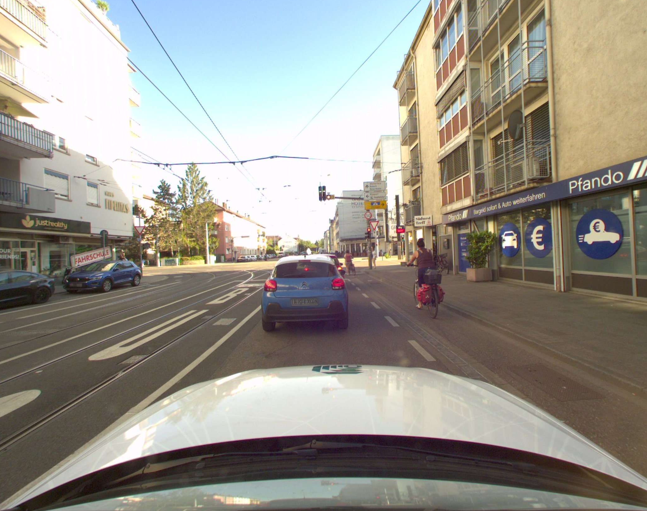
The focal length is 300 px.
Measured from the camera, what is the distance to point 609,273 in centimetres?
680

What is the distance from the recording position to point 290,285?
18.8ft

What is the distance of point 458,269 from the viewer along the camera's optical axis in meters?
14.5

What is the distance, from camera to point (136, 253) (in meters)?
61.9

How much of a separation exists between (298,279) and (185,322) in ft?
10.2

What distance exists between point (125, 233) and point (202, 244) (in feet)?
131

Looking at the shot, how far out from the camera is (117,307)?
979 centimetres

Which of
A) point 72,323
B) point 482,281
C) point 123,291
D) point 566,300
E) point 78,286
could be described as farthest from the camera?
point 123,291

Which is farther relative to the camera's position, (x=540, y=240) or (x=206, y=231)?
(x=206, y=231)

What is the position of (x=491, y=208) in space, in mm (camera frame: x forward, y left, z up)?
(10424, -5915, 1626)

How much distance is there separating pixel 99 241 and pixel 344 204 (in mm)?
56202

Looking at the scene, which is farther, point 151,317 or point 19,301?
point 19,301

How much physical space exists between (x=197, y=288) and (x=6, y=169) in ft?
38.3

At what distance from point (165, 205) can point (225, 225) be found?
14.2m

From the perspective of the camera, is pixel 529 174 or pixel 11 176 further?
pixel 11 176

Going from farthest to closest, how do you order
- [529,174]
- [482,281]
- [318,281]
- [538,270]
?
[482,281] > [538,270] > [529,174] > [318,281]

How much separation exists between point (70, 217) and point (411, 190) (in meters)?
21.5

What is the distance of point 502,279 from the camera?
36.0 ft

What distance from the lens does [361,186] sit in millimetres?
23046

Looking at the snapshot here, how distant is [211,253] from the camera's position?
231 feet

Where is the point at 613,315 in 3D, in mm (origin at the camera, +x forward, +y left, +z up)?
(5359, -5262, -1071)

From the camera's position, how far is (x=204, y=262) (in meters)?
60.9

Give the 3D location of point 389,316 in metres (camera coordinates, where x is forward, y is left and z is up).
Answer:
(7.06, -1.55, -1.39)
